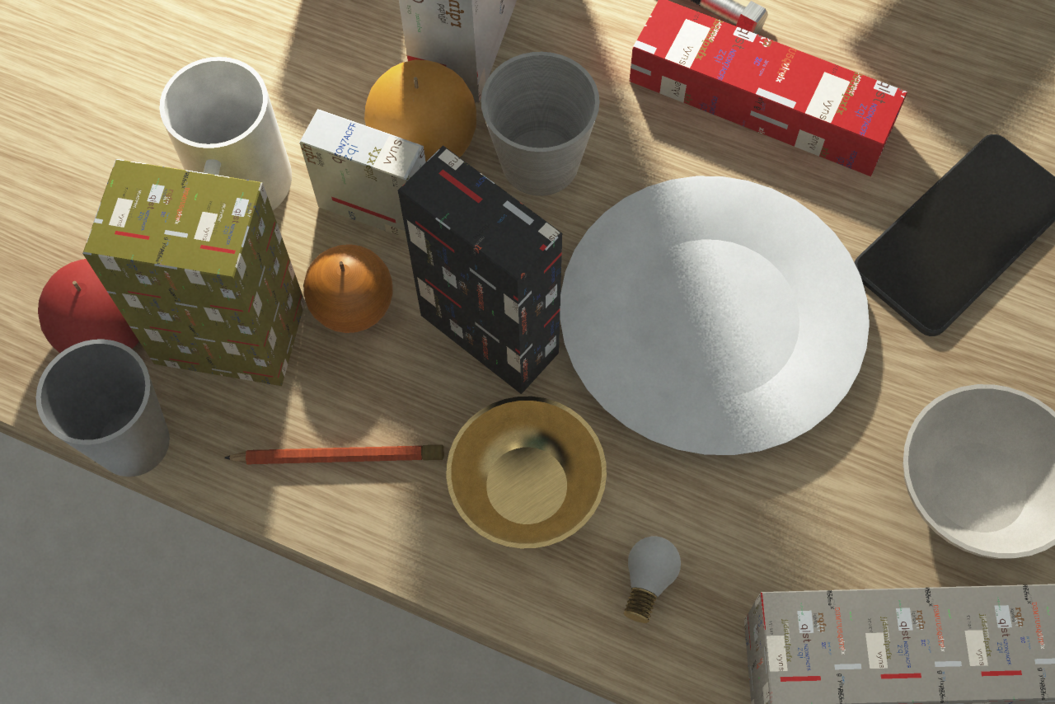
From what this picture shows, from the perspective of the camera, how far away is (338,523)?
906mm

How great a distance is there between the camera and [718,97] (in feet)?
3.300

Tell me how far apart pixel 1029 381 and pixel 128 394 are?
59.9 centimetres

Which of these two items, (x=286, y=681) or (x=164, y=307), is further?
(x=286, y=681)

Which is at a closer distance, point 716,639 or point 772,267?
point 716,639

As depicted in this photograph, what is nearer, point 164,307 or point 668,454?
point 164,307

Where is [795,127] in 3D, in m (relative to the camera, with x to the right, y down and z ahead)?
(0.190, -0.159, 0.994)

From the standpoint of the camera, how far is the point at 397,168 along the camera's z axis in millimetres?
911

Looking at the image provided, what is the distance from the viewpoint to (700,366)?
94.3cm

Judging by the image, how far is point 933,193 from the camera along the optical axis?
0.990 meters

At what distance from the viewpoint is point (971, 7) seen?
3.490 feet

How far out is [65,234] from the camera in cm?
99.2

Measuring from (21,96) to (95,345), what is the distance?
0.281 metres

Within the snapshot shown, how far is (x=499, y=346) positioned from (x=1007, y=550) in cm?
34.2

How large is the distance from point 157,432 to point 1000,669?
1.727 feet

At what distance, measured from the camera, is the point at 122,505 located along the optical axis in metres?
1.664

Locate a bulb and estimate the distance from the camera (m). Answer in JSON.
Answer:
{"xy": [649, 574], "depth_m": 0.861}

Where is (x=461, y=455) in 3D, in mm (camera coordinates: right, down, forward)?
(-43, 66, 898)

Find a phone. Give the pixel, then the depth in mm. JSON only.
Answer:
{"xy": [960, 235], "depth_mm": 977}
